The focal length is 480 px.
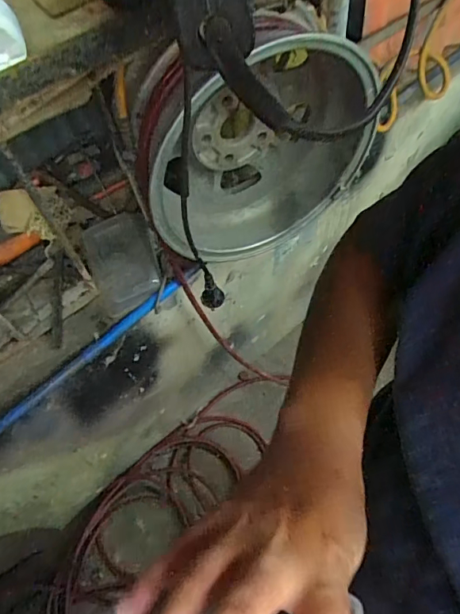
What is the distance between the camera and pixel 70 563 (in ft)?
4.614

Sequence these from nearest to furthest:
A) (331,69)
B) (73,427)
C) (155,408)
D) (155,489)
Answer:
(331,69) < (73,427) < (155,408) < (155,489)

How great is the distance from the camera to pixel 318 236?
4.188ft

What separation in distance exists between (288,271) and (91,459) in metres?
0.718

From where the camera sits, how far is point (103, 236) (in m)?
0.872

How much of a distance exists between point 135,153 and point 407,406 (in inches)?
23.02

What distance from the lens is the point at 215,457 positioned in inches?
59.32

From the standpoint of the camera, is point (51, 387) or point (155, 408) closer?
point (51, 387)

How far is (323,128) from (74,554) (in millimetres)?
1337

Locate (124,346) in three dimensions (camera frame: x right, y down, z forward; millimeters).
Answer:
(-214, 79, 978)

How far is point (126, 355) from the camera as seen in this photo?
39.91 inches

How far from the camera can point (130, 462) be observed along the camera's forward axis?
1445 millimetres

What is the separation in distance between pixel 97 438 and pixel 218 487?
447 mm

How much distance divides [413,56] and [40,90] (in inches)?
39.45

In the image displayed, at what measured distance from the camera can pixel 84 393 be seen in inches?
39.80

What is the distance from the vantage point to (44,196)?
0.896 m

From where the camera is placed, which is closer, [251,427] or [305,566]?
[305,566]

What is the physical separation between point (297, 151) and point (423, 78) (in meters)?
0.504

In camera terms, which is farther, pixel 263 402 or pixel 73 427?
pixel 263 402

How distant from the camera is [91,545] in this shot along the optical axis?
143.1 centimetres

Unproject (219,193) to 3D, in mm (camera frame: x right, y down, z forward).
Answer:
(-20, -210, 899)

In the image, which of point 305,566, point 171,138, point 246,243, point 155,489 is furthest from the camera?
point 155,489

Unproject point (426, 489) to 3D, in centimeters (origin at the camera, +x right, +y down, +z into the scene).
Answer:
(13.1, 12.1, 32.3)
